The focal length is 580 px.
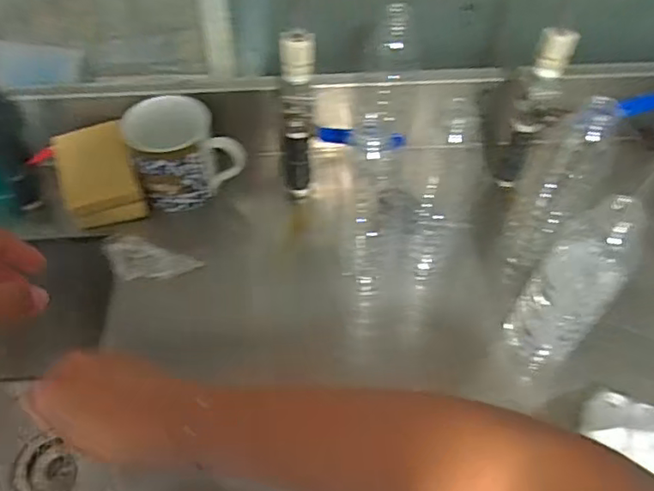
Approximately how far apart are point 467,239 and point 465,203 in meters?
0.094

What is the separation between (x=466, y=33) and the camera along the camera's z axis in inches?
29.17

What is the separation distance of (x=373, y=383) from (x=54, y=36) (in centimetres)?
58.2

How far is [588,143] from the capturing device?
0.502 metres

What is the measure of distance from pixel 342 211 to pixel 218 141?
171 millimetres

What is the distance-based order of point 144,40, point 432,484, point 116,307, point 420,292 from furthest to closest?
point 144,40 > point 420,292 > point 116,307 > point 432,484

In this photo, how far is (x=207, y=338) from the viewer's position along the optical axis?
641 mm

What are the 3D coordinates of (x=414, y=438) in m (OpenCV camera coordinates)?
(0.045, 0.098, 0.294)

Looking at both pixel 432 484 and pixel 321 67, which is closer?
pixel 432 484

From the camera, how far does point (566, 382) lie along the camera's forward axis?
546 millimetres

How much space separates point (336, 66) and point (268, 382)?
0.439 meters

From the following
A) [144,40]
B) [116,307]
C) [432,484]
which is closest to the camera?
[432,484]

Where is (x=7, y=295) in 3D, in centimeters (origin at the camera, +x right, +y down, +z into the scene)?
(-17.0, 2.7, 30.6)

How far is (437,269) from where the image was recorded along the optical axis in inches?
25.77

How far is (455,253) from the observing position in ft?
2.131

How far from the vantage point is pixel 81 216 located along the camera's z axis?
0.612 m

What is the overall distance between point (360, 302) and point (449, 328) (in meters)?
0.107

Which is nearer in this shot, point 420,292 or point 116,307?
point 116,307

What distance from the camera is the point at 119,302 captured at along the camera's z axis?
23.56 inches

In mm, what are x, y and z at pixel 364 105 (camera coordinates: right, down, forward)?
(43, -162, 665)

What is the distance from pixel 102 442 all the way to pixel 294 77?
1.167ft

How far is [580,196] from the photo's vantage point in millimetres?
545

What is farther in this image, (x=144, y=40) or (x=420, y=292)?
(x=144, y=40)
